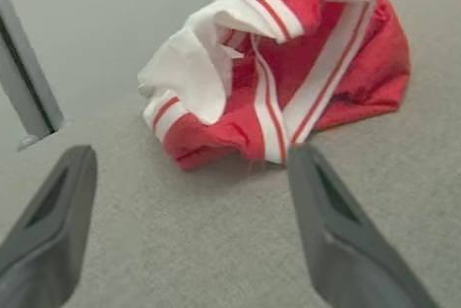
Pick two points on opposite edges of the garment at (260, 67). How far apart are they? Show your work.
Real span ≈ 17.7 cm
Edge pixels: (145, 122), (391, 7)
Span in the image = √((391 - 145)² + (122 - 7)²) = 272 px
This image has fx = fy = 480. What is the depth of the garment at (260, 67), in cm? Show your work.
Depth = focal length × real span / span in the image = 480 × 17.7 / 272 = 31.2 cm
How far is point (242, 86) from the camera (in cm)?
32.6
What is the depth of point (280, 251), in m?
0.24
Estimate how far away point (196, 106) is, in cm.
30.5
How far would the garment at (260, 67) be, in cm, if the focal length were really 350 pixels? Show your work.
Depth = focal length × real span / span in the image = 350 × 17.7 / 272 = 22.8 cm
